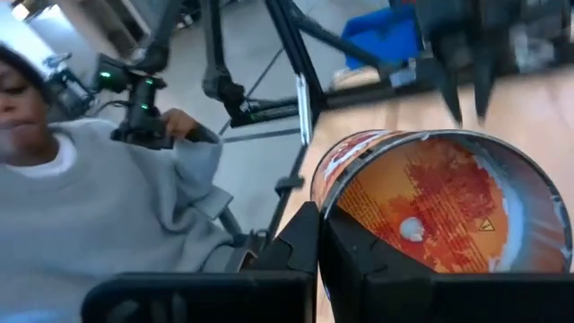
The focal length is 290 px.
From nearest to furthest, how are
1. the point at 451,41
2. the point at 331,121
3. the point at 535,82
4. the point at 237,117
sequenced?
1. the point at 451,41
2. the point at 535,82
3. the point at 331,121
4. the point at 237,117

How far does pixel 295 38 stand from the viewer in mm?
587

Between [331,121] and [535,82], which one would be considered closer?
[535,82]

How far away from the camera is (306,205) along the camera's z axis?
0.10 m

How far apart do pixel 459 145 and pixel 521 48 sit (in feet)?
0.93

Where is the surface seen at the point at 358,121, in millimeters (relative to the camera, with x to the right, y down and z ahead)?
(152, -87, 622)

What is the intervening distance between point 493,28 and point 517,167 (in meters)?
0.27

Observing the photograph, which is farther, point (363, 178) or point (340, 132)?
point (340, 132)

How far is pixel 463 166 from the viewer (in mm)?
116

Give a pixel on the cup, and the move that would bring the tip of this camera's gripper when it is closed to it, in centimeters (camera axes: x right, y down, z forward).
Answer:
[430, 197], offset (5.0, -0.4, 1.3)

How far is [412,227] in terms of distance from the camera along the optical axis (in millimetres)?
124

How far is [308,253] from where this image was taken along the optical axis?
66mm

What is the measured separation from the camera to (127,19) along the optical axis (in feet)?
12.24

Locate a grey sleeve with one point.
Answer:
(195, 169)

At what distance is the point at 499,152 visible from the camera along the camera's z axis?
10.9 centimetres

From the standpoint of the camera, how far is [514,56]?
0.31 metres

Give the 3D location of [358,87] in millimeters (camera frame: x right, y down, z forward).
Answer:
(166, -175, 678)

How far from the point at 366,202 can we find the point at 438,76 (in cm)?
27.5

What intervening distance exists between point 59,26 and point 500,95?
4.51 meters
